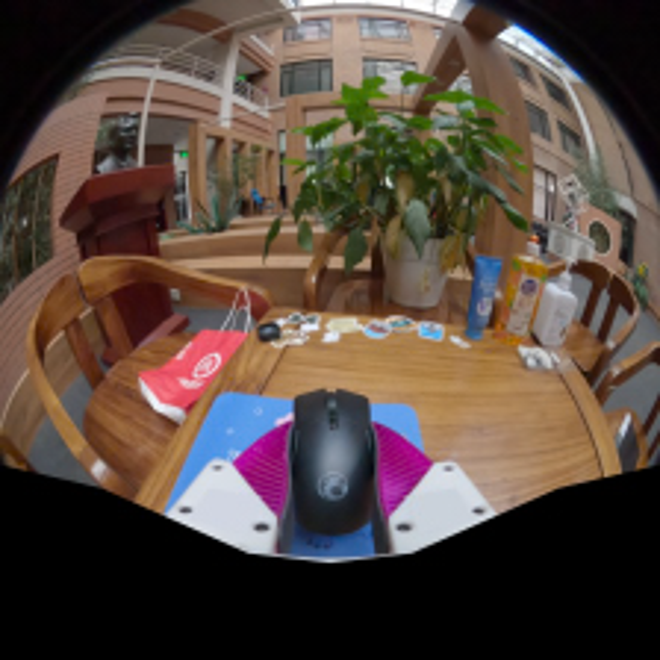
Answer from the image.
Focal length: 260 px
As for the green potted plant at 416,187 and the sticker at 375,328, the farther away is the green potted plant.
